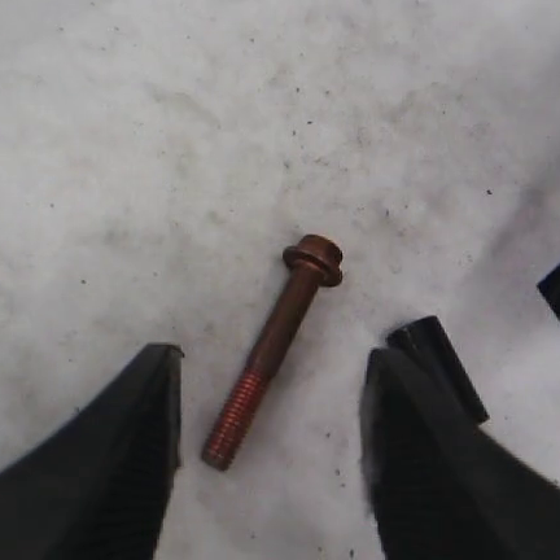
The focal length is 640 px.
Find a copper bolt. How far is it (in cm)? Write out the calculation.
Pixel: (313, 262)
Opposite edges: (212, 466), (326, 239)
Span in the image = √((326 − 212)² + (466 − 239)²) = 254 px
Actual span ≈ 7.5 cm
Distance from the camera = focal length × actual span ÷ span in the image = 640 × 7.5 ÷ 254 = 18.9 cm
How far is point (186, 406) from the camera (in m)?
0.185
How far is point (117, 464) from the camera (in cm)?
7.6
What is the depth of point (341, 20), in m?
0.268
